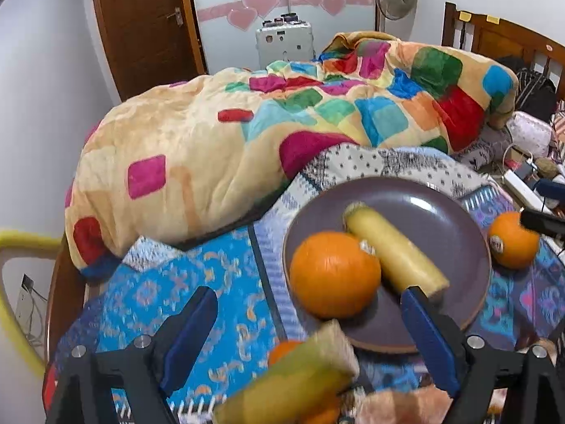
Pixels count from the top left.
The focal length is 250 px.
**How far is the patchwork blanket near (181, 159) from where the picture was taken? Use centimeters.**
41.9 cm

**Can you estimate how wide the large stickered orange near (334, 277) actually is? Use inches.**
2.5 in

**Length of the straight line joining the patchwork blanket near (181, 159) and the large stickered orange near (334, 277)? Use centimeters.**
39.4 cm

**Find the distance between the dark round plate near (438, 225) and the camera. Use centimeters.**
24.0 cm

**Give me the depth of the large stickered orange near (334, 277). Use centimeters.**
15.8 cm

